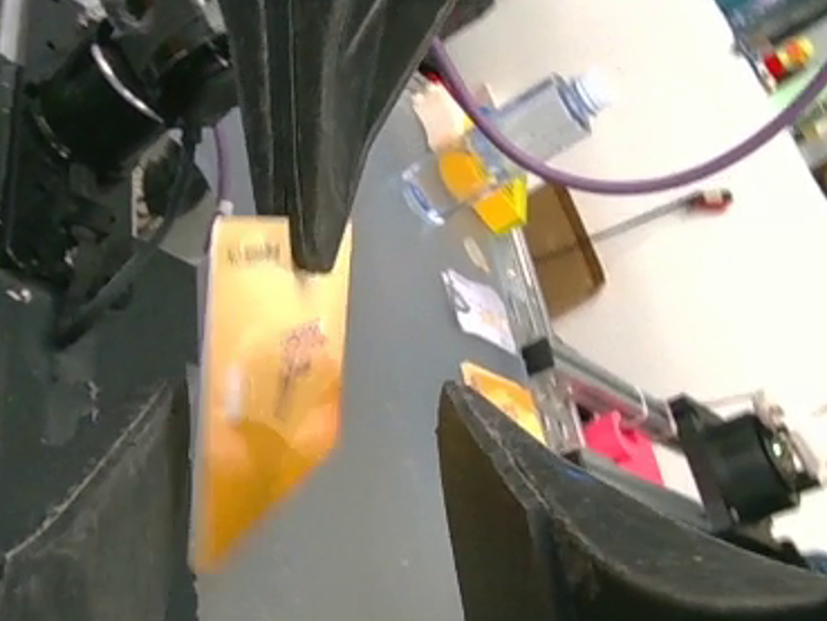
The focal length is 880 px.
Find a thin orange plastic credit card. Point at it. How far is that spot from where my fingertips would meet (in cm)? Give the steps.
Where the fingertips would meet: at (310, 401), depth ≈ 14.9 cm
Thin orange plastic credit card: at (276, 321), depth ≈ 15.3 cm
Ahead = object depth − fingertip depth = 15.3 − 14.9 = 0.4 cm
Right of the fingertips ≈ -0.6 cm
Down from the fingertips ≈ -1.3 cm
Total distance = √(ahead² + right² + down²) = √(0.4² + (-0.6)² + (-1.3)²) = 1.5 cm
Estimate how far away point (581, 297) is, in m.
2.524
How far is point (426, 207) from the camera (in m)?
0.757
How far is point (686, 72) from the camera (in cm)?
250.9
